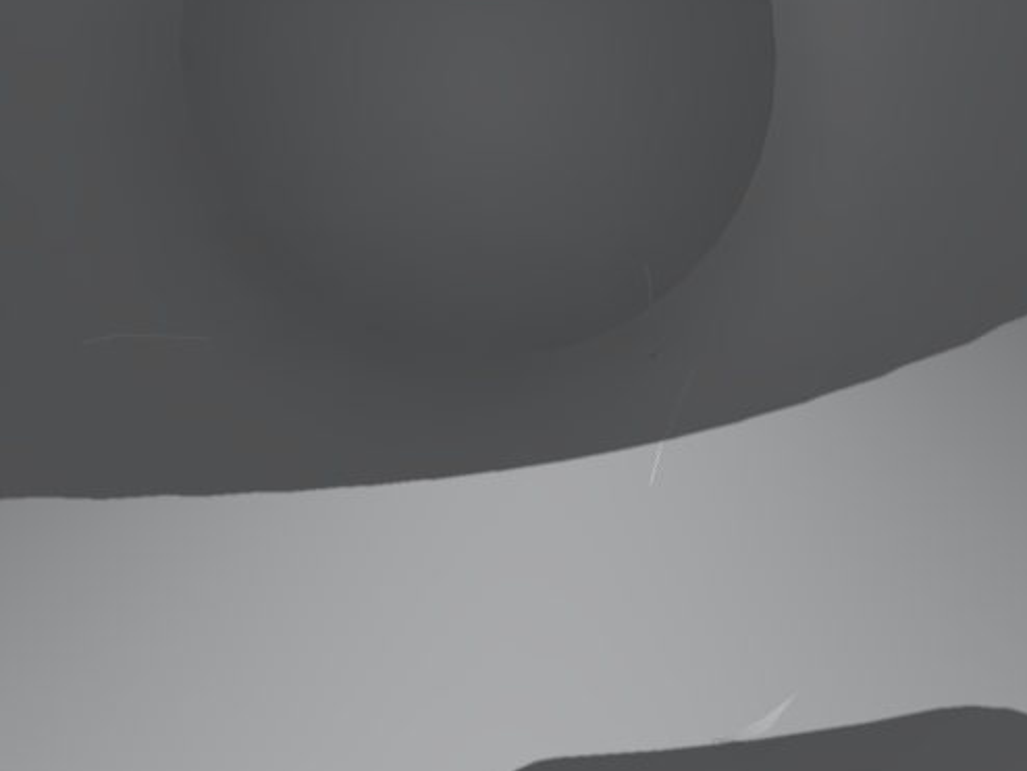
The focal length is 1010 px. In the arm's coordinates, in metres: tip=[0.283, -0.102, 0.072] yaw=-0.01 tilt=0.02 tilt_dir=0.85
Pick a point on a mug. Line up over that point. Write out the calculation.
Mug: at (576, 348)
Going straight down, the gripper lands at: (580, 559)
Offset right in the picture ≈ 0.001 m
Offset up in the picture ≈ 0.038 m
Picture right, in the arm's axes = (cos(yaw), sin(yaw)) = (cos(-0.01), sin(-0.01)) = (1.000, -0.010)
Picture up, in the arm's axes = (-sin(yaw), cos(yaw)) = (0.010, 1.000)
Move = offset right × picture right + offset up × picture up = 0.001 × (1.000, -0.010) + 0.038 × (0.010, 1.000) = (0.001, 0.038) m
Goal = tip + move = (0.283, -0.102) + (0.001, 0.038) = (0.284, -0.064) m
Length of the move = √(0.001² + 0.038²) = 0.038 m
Lined up to begin with (within 0.02 m)? 0.038 ≥ 0.02, so no
